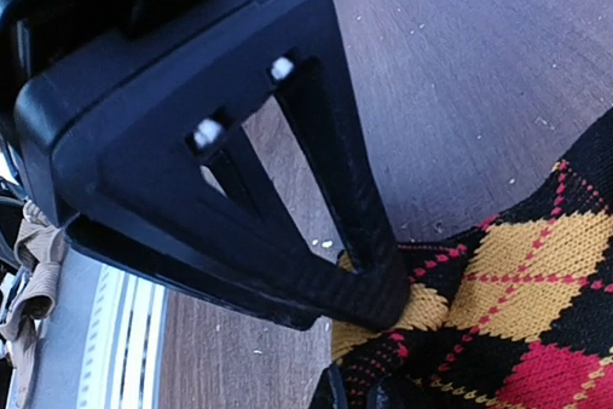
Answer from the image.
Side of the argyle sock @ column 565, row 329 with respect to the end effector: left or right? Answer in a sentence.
With respect to the fingers, the argyle sock @ column 565, row 329 is located on the right.
